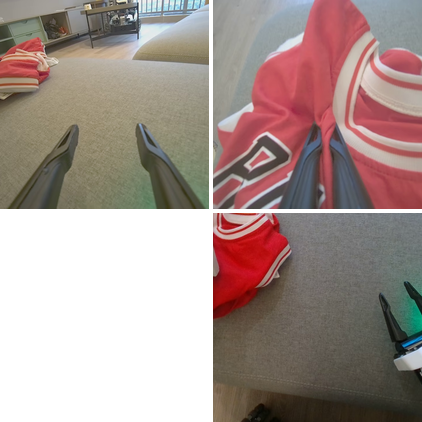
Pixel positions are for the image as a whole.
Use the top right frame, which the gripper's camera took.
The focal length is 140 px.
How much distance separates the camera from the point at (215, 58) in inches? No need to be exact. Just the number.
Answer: 29
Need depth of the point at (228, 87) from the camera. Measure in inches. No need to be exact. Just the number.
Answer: 26
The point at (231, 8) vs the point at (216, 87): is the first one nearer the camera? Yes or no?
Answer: No.
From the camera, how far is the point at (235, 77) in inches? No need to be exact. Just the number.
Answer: 27
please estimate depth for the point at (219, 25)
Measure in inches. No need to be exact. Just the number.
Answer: 33
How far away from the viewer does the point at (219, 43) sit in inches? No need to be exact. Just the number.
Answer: 30
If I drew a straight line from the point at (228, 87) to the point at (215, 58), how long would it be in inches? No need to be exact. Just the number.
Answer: 8
